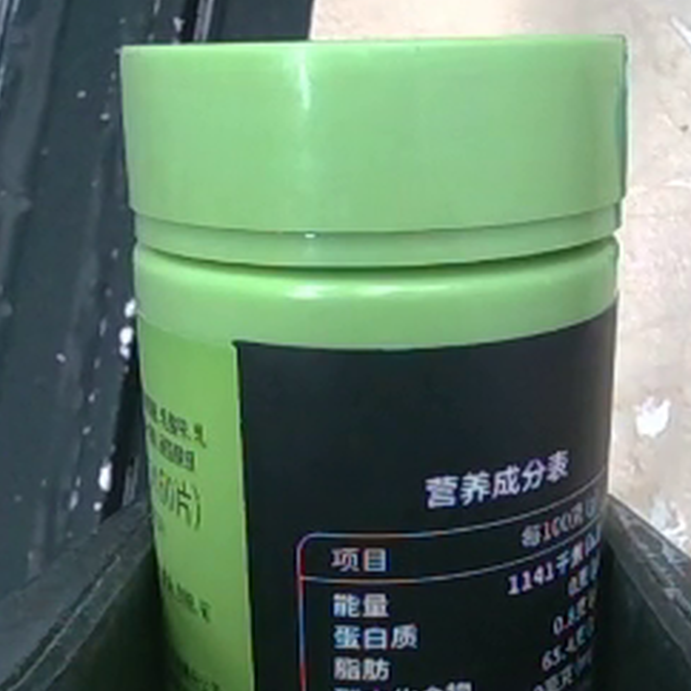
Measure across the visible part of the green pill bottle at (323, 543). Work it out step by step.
Real size ≈ 4.4 cm
Edge pixels: (158, 543), (598, 543)
Size in pixels = 598 - 158 = 440 px
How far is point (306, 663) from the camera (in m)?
0.10
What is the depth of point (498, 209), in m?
0.09
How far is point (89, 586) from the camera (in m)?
0.11
